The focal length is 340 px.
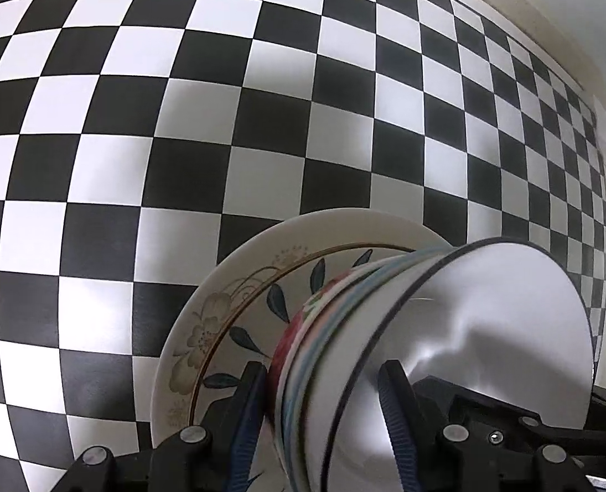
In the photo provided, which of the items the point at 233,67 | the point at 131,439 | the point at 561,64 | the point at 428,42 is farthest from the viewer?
the point at 561,64

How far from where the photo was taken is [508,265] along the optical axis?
0.302 ft

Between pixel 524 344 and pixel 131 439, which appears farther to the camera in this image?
pixel 131 439

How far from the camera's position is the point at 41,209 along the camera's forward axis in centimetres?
14.0

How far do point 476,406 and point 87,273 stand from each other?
18.5 centimetres

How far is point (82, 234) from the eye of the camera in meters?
0.148

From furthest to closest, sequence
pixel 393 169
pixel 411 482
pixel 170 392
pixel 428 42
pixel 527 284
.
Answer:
pixel 428 42
pixel 393 169
pixel 170 392
pixel 527 284
pixel 411 482

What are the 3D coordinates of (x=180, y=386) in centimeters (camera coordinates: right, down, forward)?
(-5.0, 5.5, 12.2)

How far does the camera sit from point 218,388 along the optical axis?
12.9 cm

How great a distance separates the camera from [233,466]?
66mm

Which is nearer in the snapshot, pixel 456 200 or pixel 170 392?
pixel 170 392

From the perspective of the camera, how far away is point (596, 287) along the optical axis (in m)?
0.313

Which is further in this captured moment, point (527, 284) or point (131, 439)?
point (131, 439)

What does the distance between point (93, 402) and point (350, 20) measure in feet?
0.961

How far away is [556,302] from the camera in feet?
0.300

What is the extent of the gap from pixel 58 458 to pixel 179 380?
11.7 centimetres

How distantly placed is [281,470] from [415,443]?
0.110m

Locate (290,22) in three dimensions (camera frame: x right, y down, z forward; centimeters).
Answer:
(-1.0, -15.0, 19.0)

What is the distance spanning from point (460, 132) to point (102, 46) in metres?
0.256

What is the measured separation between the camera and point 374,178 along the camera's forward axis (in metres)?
0.204

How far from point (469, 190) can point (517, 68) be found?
0.614 ft

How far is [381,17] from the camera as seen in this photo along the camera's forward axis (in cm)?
21.5

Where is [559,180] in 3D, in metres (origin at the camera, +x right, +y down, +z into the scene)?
(0.275, -0.080, 0.286)
